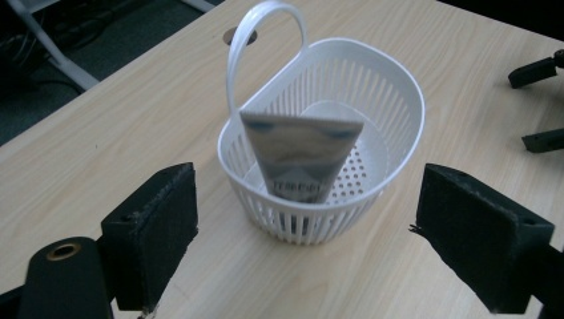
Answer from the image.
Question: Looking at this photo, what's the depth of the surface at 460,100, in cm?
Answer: 34.1 cm

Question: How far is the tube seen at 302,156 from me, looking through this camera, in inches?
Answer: 6.3 in

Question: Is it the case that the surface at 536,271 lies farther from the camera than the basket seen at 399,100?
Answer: No

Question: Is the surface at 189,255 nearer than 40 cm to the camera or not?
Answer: Yes

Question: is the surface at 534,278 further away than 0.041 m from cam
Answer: Yes

